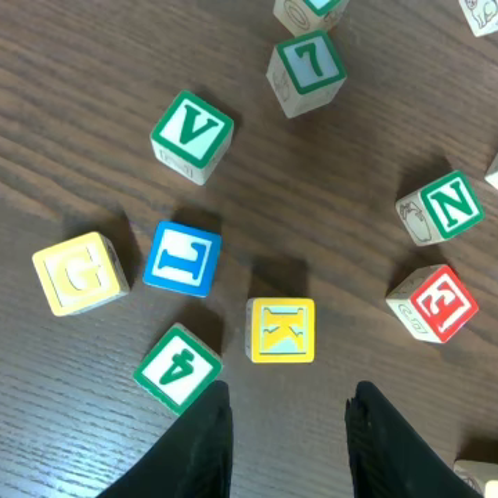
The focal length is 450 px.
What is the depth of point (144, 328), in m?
0.23
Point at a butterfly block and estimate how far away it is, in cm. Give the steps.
Pixel: (180, 367)
Edge pixels: (155, 396), (202, 342)
Apparent span = sqrt((202 - 155)^2 + (396 - 342)^2) = 72 px
True span ≈ 3.1 cm
Depth = focal length * true span / apparent span = 450 * 3.1 / 72 = 19.4 cm
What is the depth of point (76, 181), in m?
0.23
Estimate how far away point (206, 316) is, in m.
0.24
